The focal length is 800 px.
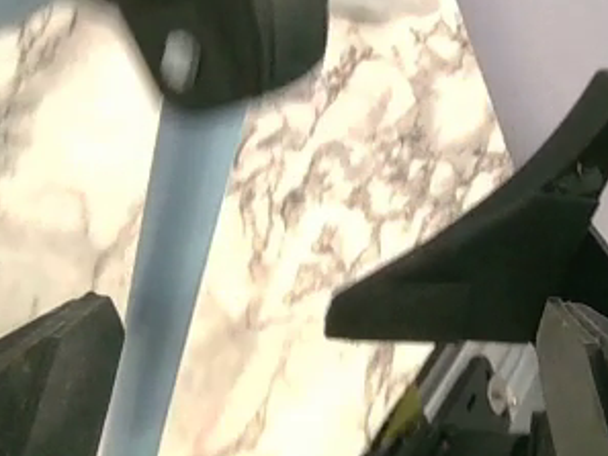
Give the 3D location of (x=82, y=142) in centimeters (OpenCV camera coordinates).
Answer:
(-9.8, -3.8, 36.4)

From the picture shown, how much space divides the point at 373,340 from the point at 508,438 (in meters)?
0.298

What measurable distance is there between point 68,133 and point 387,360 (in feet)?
0.873

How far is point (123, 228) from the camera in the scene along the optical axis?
0.376 metres

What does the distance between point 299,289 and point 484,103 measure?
12.07 inches

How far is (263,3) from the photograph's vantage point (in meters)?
0.104

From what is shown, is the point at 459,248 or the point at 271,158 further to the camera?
the point at 271,158

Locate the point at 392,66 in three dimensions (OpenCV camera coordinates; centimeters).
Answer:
(6.4, -11.7, 57.6)

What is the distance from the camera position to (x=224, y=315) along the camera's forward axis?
418 mm

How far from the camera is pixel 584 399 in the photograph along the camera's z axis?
0.123m

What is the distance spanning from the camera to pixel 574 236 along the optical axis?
0.257 metres

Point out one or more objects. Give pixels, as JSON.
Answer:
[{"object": "blue leg", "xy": [162, 352]}]

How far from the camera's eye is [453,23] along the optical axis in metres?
0.658

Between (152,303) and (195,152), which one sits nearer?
(195,152)

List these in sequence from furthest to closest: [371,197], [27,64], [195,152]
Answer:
[371,197]
[27,64]
[195,152]

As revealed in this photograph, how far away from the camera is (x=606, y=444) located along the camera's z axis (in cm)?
11.1

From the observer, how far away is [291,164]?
18.72 inches

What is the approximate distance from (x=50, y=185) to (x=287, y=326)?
163mm
